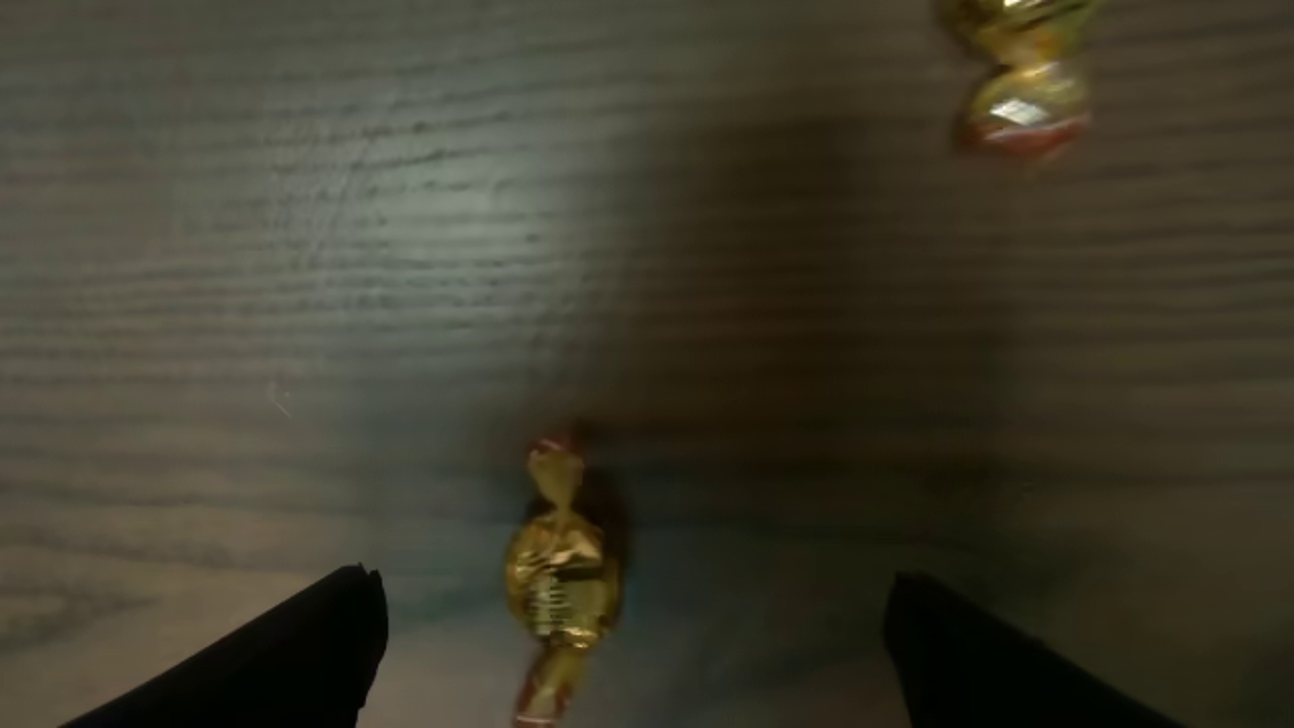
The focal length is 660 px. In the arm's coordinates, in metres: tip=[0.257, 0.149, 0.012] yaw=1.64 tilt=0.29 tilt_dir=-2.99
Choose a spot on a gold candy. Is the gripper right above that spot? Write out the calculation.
Gold candy: pixel (561, 583)
Spot straight below the gripper: (650, 500)
Error right in the picture ≈ -0.015 m
Error up in the picture ≈ -0.010 m
Picture right, in the arm's axes = (cos(yaw), sin(yaw)) = (cos(1.64), sin(1.64)) = (-0.069, 0.998)
Picture up, in the arm's axes = (-sin(yaw), cos(yaw)) = (-0.998, -0.069)
Move = error right × picture right + error up × picture up = -0.015 × (-0.069, 0.998) + (-0.010) × (-0.998, -0.069) = (0.011, -0.014) m
Target = tip + move = (0.257, 0.149) + (0.011, -0.014) = (0.268, 0.135) m
Distance to move = √(0.011² + (-0.014)²) = 0.018 m
Lined up (within 0.02 m)? 0.018 < 0.02, so yes
